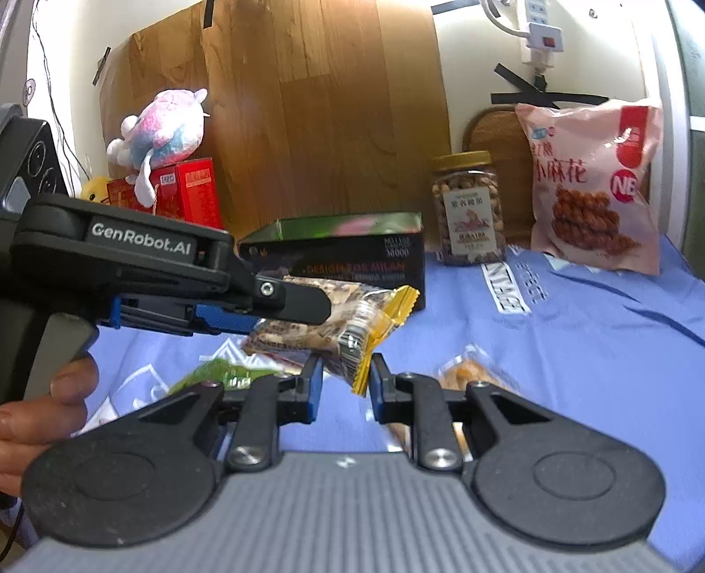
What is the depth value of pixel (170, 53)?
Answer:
Roughly 18.8 in.
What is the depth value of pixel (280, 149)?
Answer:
Roughly 21.0 in.
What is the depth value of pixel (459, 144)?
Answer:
Roughly 18.6 in.
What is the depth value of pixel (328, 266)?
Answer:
Roughly 13.3 in.
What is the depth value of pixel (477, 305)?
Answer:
Roughly 12.5 in.
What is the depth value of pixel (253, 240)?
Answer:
Roughly 13.9 in.
